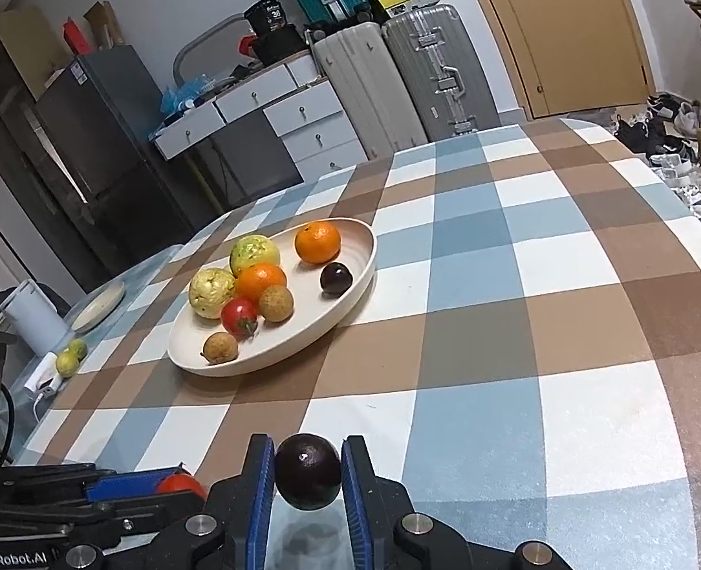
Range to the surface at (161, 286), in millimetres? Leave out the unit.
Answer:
656
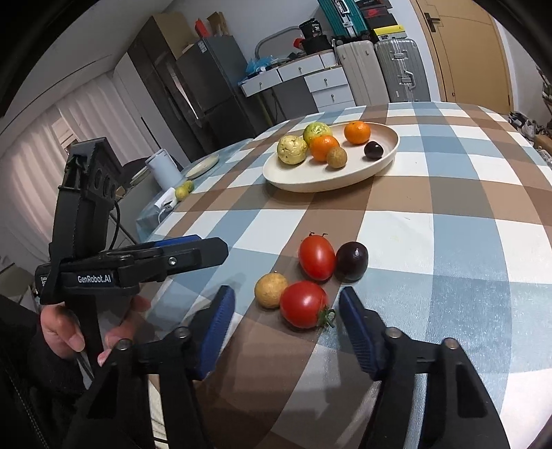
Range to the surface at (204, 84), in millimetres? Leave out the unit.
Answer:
2177
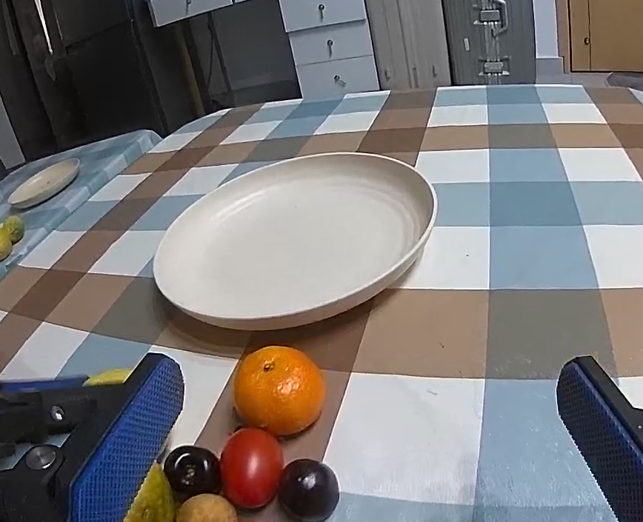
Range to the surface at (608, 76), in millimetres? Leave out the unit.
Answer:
2344
